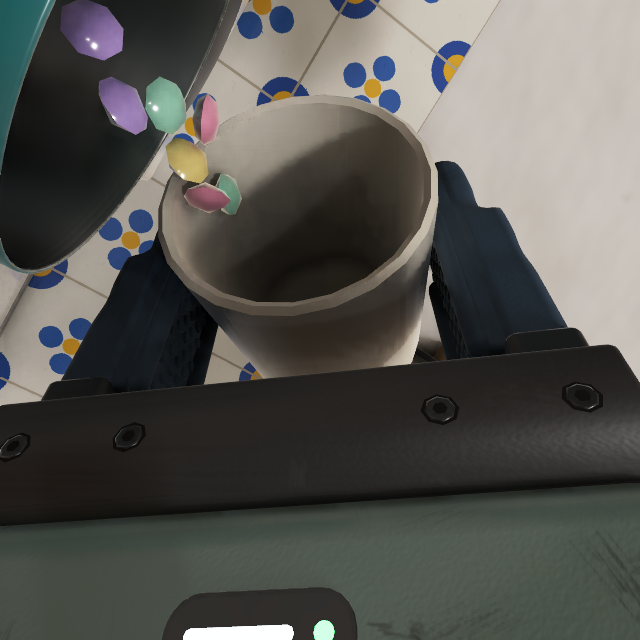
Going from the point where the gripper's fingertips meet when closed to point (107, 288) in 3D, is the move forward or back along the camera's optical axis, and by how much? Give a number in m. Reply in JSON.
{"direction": "forward", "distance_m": 0.412}

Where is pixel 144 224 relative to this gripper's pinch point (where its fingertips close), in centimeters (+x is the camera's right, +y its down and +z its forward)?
(-20.4, -8.0, 40.1)

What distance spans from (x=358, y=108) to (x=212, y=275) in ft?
0.189

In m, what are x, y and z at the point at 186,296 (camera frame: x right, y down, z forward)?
(-0.035, -0.006, 0.124)

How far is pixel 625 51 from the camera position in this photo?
0.590 m

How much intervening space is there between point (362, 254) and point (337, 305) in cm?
8.2

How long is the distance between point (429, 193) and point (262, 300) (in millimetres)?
86

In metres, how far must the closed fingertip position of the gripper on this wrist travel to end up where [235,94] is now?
0.453

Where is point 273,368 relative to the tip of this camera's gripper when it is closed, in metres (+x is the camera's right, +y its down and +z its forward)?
(-0.011, 0.044, -0.026)

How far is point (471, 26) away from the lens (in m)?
0.554

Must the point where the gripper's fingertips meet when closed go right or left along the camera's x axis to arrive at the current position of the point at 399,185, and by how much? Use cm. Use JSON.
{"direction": "right", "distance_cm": 2.2}

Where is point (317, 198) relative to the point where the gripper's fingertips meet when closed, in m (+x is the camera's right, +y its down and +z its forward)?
(0.000, -0.007, -0.002)

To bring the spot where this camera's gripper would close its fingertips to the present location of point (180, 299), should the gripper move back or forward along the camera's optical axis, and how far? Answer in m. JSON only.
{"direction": "back", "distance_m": 0.037}

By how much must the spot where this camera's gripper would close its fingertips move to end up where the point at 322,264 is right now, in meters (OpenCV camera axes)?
(0.002, 0.011, 0.024)

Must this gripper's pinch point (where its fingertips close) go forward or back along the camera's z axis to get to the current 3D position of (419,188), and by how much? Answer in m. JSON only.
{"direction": "back", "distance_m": 0.041}

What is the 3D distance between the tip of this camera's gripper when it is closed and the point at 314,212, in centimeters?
0.5

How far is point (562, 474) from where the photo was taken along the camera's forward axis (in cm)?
5.3

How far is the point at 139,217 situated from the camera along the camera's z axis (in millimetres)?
549

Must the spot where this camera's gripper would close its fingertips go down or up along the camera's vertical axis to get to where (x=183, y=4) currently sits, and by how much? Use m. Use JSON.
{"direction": "up", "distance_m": 0.066}

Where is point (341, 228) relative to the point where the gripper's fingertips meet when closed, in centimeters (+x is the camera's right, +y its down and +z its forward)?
(0.8, 0.0, 1.0)
